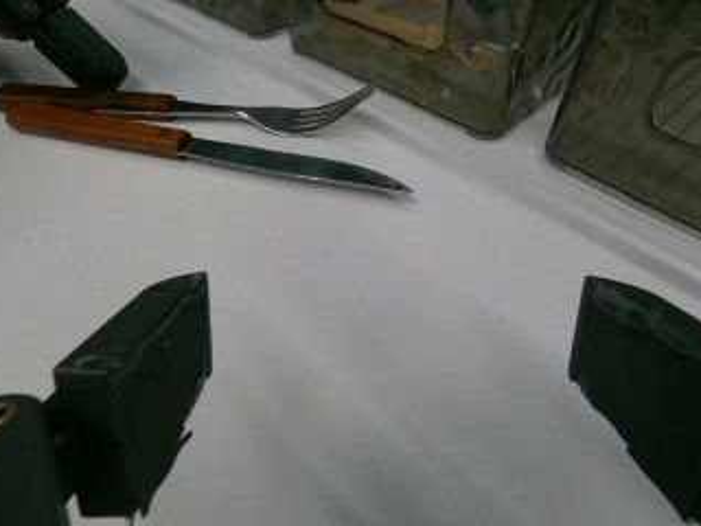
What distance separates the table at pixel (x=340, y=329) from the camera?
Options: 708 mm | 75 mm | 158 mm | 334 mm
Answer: 158 mm
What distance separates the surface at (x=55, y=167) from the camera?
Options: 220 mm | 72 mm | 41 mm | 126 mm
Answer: 220 mm
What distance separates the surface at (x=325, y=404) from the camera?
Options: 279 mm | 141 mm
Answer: 141 mm
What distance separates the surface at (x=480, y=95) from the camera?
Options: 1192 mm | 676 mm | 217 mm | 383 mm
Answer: 217 mm
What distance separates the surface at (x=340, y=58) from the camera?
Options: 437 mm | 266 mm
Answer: 266 mm
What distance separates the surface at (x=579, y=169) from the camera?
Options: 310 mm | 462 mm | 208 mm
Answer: 208 mm
